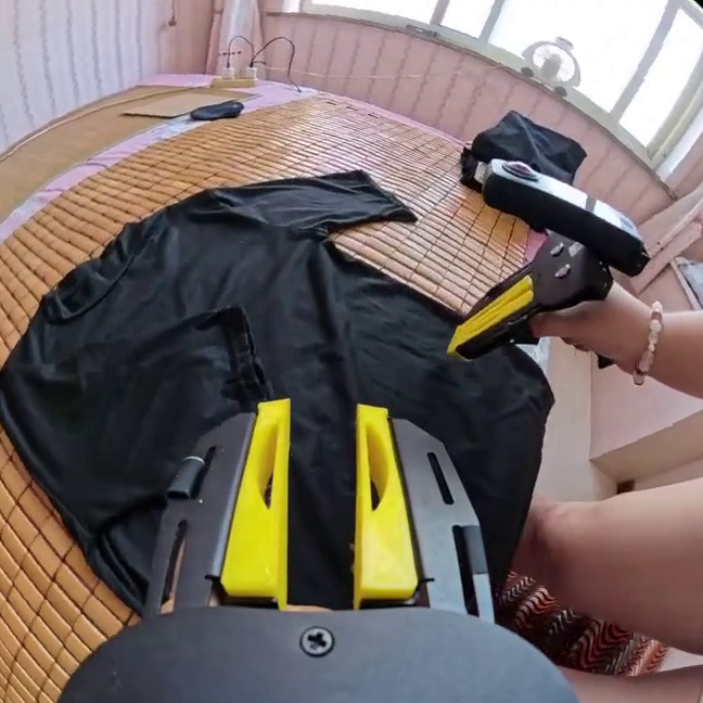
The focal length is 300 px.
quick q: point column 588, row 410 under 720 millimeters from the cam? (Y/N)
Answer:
N.
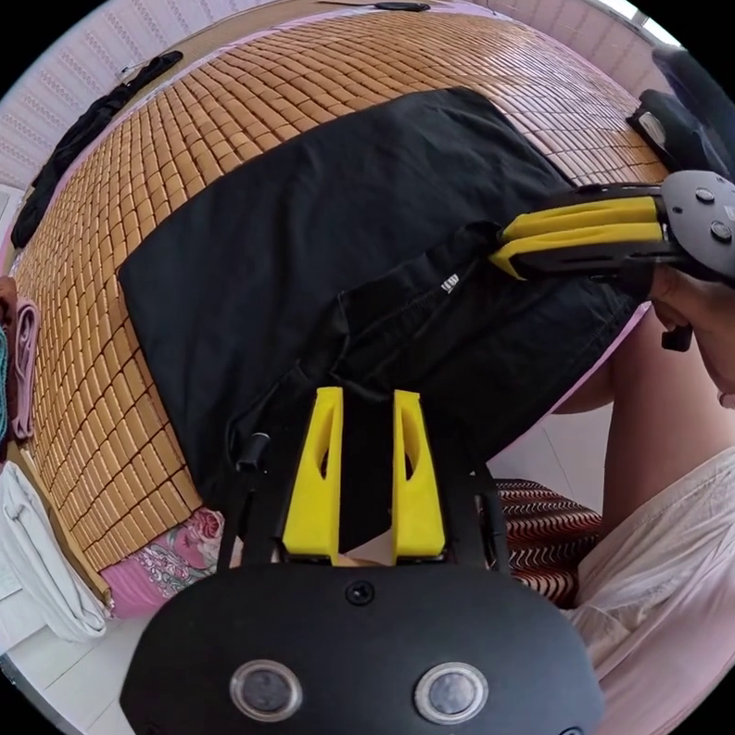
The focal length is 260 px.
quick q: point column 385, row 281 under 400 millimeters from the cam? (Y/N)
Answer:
Y.
